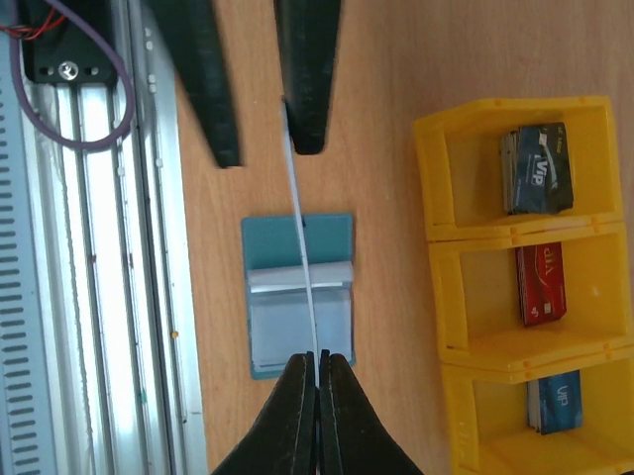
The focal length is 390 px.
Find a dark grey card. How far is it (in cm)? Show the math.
Pixel: (540, 168)
Edges: (503, 173), (569, 166)
Size in pixels = √((569 - 503)² + (173 - 166)²) = 66 px
Actual size ≈ 6.6 cm
Depth = focal length · actual size / size in pixels = 390 · 6.6 / 66 = 39.0 cm
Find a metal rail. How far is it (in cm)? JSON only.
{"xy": [89, 297], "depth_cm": 34.5}
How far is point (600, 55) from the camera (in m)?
0.45
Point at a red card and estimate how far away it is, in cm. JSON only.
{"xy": [540, 282], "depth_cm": 42.2}
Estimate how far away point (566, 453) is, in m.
0.39
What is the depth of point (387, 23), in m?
0.40
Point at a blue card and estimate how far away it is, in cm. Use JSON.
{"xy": [555, 401], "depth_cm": 41.6}
